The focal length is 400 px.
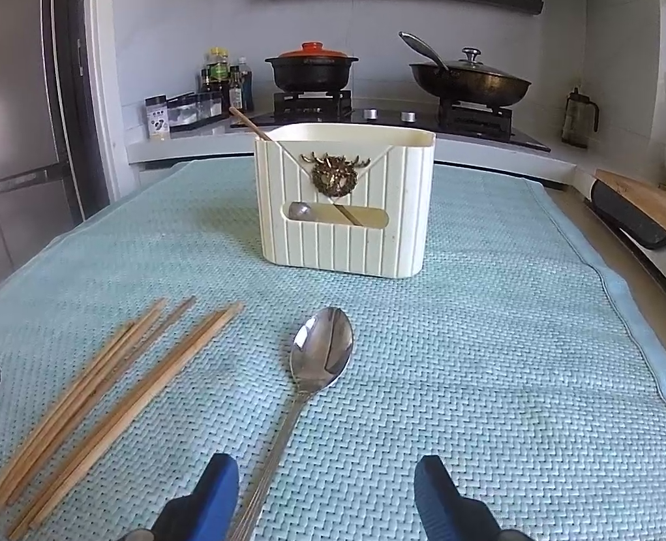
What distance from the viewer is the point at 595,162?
0.786m

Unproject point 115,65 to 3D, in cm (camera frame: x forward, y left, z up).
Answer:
(77.5, 50.3, 52.5)

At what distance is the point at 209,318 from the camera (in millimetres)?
313

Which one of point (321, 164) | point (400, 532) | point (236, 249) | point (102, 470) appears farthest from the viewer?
point (236, 249)

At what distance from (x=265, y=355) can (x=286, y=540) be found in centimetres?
13.8

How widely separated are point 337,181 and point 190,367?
0.623 feet

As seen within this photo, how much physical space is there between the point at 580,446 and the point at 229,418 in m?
0.217

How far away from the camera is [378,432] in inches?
8.40

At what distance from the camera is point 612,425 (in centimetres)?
20.7

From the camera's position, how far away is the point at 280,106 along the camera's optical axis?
1.016 m

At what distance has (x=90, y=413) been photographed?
0.219 metres

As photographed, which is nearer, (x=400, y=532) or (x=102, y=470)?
(x=400, y=532)

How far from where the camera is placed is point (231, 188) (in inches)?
25.32

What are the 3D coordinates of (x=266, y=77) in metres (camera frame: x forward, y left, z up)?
(1.284, 0.222, 0.687)

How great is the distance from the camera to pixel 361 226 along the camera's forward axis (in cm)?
35.3

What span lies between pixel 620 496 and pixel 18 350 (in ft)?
1.570

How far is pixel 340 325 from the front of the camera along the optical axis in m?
0.267

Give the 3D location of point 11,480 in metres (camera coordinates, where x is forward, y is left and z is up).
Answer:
(0.162, 0.201, -0.116)

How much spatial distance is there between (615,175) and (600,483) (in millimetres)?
624

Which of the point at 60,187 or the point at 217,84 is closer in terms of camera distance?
the point at 60,187

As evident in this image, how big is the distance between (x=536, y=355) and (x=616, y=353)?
86 mm

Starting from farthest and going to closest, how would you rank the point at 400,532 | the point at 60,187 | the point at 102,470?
1. the point at 60,187
2. the point at 102,470
3. the point at 400,532
